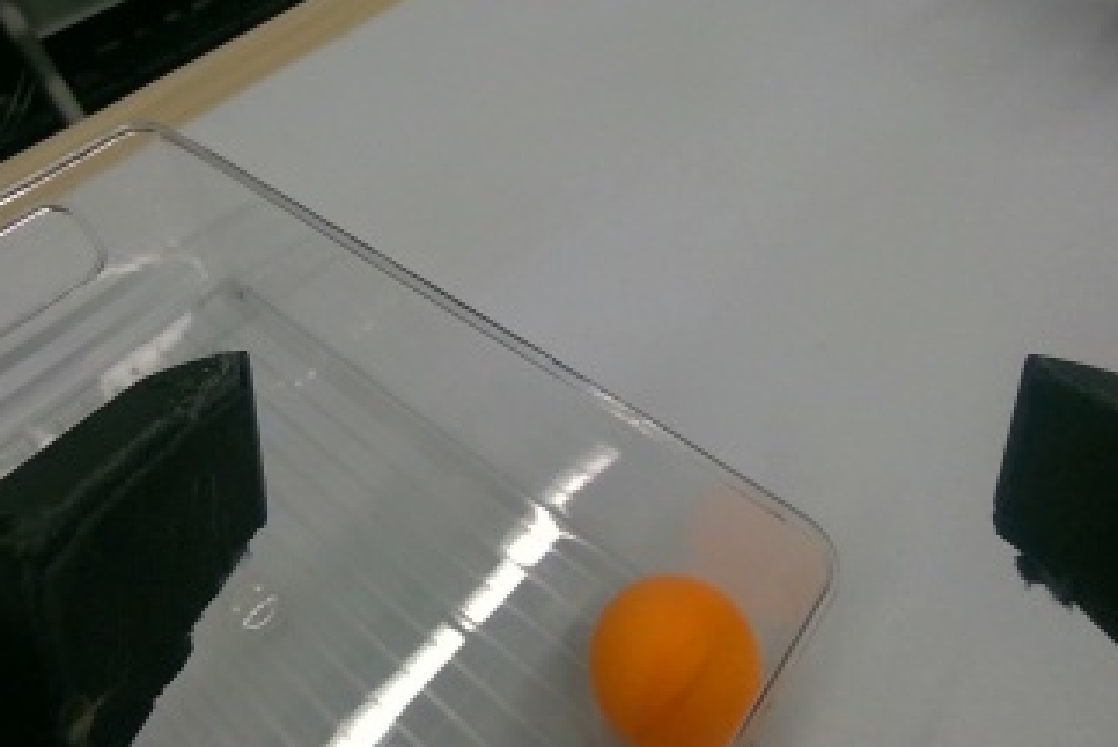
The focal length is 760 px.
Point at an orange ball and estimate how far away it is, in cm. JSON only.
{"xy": [671, 654], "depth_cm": 16.6}
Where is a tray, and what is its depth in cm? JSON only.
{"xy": [484, 495], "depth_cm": 24.3}
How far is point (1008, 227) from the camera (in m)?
0.31
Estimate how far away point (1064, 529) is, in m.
0.08
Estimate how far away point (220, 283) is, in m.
0.32
